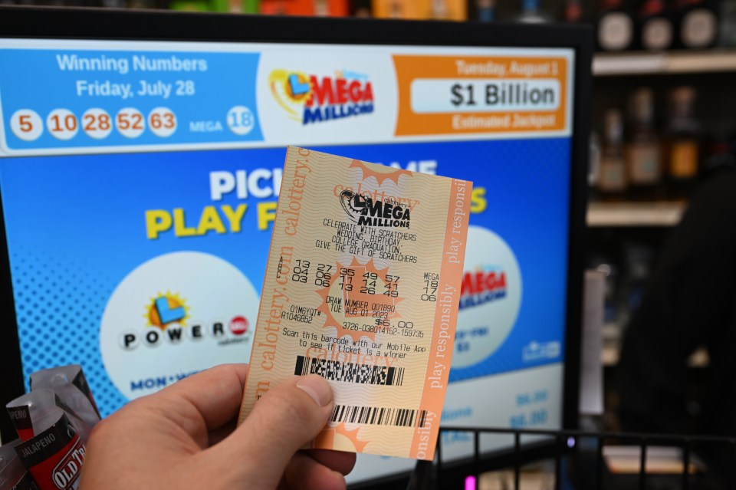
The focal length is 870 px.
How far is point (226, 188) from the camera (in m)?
0.45
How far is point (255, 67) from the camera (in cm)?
45.0
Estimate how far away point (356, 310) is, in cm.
36.7
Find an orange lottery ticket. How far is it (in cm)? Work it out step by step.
Pixel: (364, 298)
Opposite edges: (357, 160), (369, 452)
Size in pixels = √((369 - 357)² + (452 - 160)²) = 292 px
Actual size ≈ 12.3 cm
Depth = focal length × actual size / size in pixels = 870 × 12.3 / 292 = 36.6 cm
